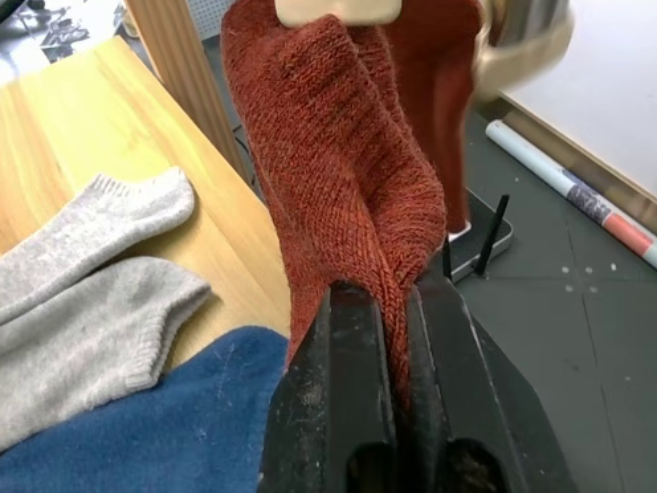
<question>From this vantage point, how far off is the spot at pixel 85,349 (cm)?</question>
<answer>28.6 centimeters</answer>
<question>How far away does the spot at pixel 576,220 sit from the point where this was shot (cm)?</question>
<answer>109.6 centimeters</answer>
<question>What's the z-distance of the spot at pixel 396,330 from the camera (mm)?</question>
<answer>80 millimeters</answer>
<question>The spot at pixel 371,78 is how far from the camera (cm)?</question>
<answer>11.0 centimeters</answer>
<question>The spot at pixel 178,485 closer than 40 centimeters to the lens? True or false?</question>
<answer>True</answer>
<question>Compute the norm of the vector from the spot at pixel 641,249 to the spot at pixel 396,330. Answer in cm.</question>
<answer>109.7 centimeters</answer>
